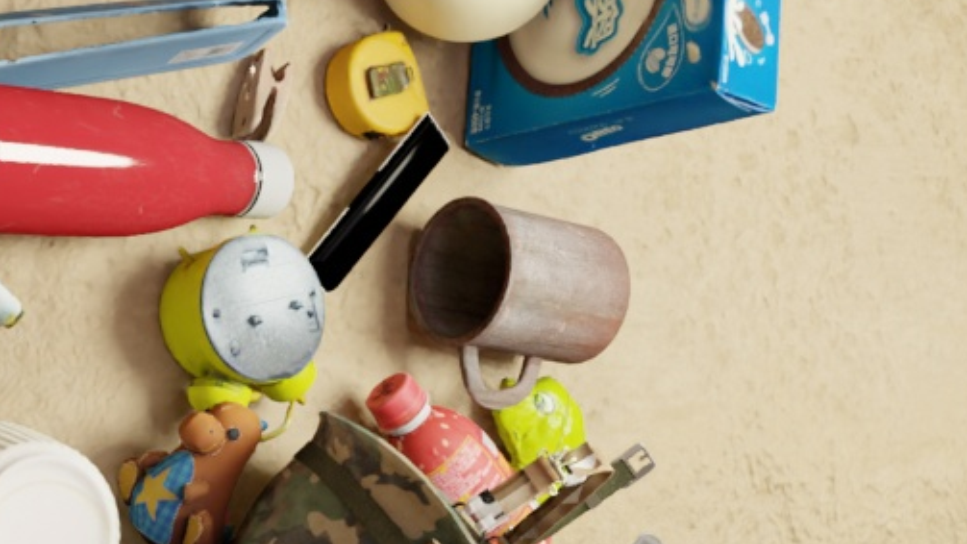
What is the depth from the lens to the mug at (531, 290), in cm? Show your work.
Opposite edges: (407, 303), (628, 303)
Physical size across the line of sight ≈ 13.4 cm
Size in the image = 628 - 407 = 221 px
Focal length ≈ 1760 px
Distance = focal length * physical size / size in the image = 1760 * 13.4 / 221 = 106.7 cm
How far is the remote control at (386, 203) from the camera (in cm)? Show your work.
Opposite edges: (439, 127), (317, 276)
Physical size across the line of sight ≈ 11.4 cm
Size in the image = sqrt((439 - 317)^2 + (276 - 127)^2) = 193 px
Distance = focal length * physical size / size in the image = 1760 * 11.4 / 193 = 104.0 cm
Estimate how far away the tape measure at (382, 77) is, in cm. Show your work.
Opposite edges: (386, 29), (385, 137)
Physical size across the line of sight ≈ 6.4 cm
Size in the image = sqrt((386 - 385)^2 + (137 - 29)^2) = 108 px
Distance = focal length * physical size / size in the image = 1760 * 6.4 / 108 = 104.3 cm
